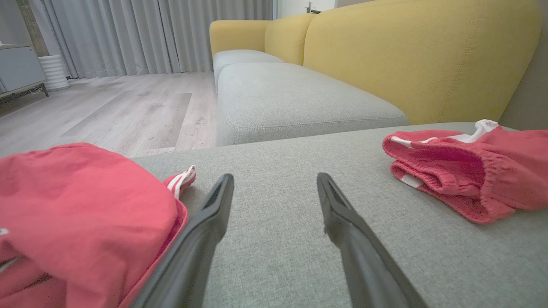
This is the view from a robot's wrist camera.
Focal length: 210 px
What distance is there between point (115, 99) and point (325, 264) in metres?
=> roughly 2.395 m
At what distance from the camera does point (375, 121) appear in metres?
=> roughly 0.582 m
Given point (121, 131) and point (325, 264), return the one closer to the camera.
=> point (325, 264)
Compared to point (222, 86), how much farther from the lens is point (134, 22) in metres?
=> roughly 1.758 m
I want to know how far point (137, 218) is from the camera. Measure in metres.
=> roughly 0.137 m
